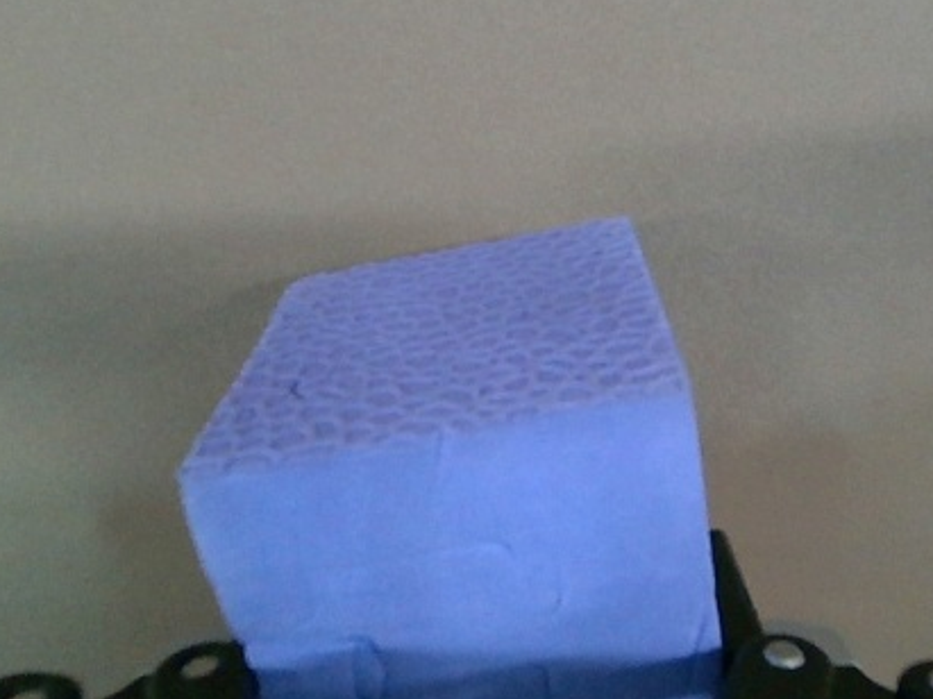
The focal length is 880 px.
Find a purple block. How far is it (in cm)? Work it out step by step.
Pixel: (446, 500)
Endpoints: (211, 582), (701, 487)
Size in pixels = √((701 − 211)² + (582 − 487)²) = 499 px
Actual size ≈ 6.0 cm
Distance = focal length × actual size / size in pixels = 880 × 6.0 / 499 = 10.6 cm
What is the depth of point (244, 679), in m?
0.108
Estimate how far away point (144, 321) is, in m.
0.180
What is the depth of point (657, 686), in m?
0.115
